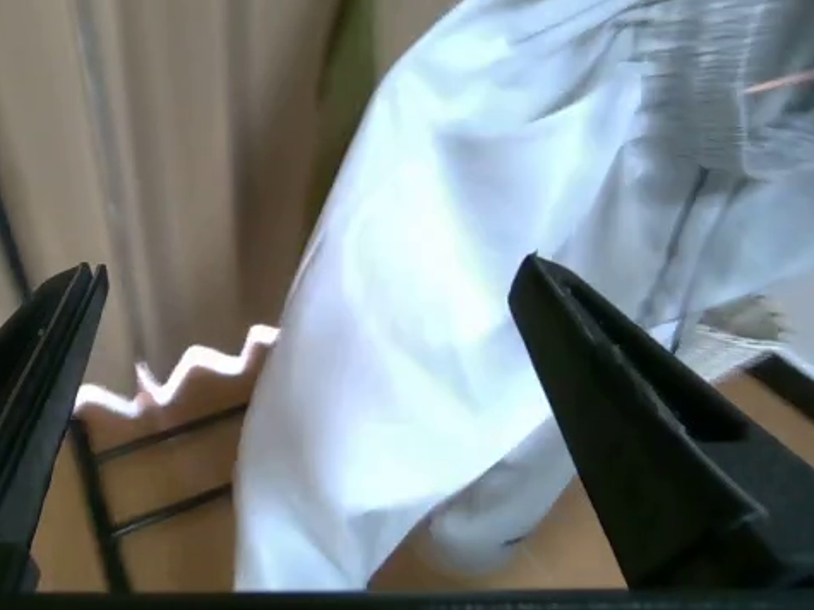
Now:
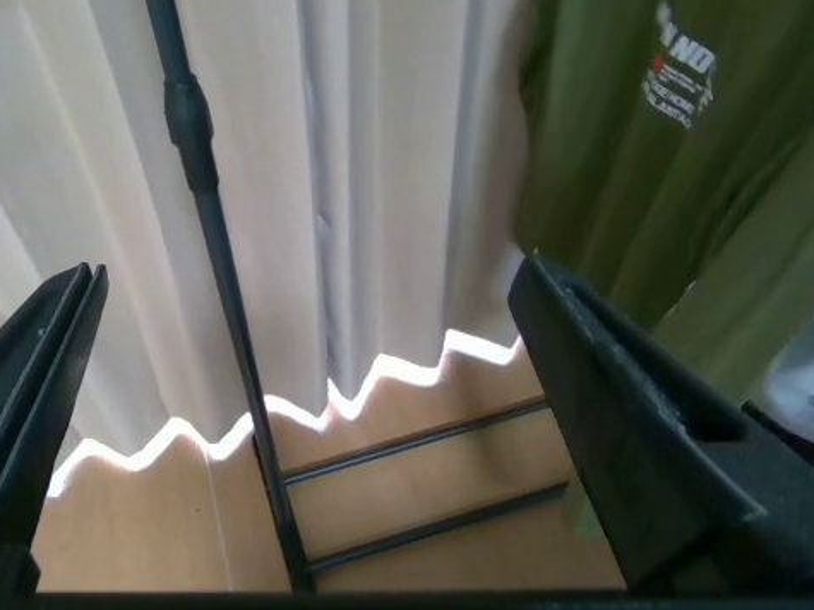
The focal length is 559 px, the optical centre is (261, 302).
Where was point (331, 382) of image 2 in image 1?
[141, 371]
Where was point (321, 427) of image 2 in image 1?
[133, 412]
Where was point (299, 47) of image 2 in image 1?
[79, 50]
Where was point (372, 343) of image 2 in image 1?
[180, 335]
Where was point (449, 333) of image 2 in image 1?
[255, 327]
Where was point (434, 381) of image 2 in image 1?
[240, 369]
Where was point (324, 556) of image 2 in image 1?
[125, 523]
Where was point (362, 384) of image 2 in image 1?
[172, 372]
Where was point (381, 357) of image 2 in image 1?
[192, 348]
